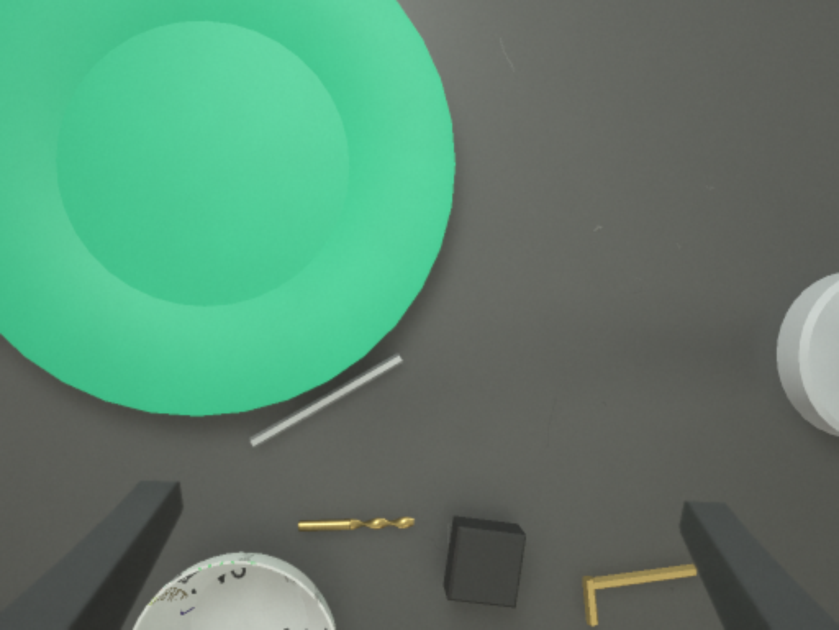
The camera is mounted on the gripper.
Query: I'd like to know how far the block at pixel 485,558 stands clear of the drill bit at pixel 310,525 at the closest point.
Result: 0.8 in.
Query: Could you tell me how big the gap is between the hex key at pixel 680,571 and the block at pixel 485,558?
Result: 1.5 in.
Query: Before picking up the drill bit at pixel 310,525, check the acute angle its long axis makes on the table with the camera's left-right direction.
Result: 0 deg.
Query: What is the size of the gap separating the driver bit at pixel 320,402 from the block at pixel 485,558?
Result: 3.1 in.
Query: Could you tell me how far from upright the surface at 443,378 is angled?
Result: 90 deg.
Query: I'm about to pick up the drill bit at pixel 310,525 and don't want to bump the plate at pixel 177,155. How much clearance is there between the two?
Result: 2.4 in.
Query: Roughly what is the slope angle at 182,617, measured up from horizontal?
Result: 49 deg.
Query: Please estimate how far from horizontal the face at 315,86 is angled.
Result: 2 deg.
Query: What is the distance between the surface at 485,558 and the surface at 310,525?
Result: 3.4 in.
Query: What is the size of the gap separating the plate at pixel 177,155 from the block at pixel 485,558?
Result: 3.6 in.
